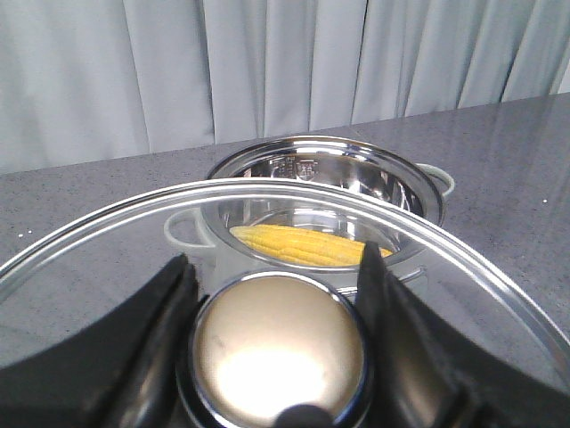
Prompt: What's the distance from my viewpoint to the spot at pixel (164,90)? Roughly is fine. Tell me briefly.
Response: 28 inches.

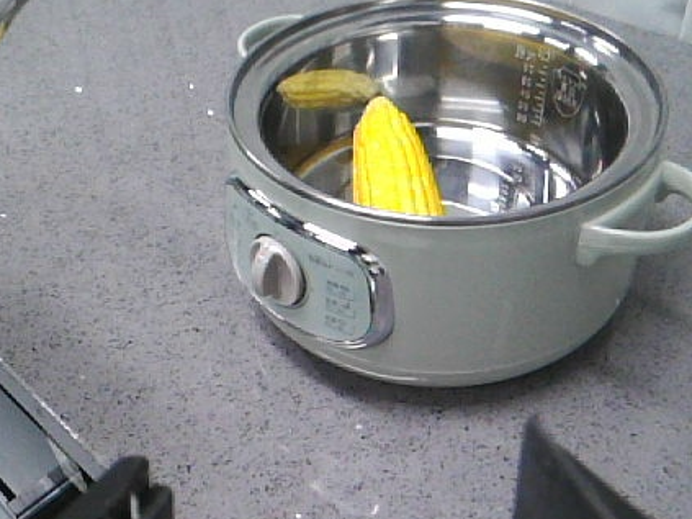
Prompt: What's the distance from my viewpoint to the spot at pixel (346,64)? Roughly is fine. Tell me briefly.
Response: 20 inches.

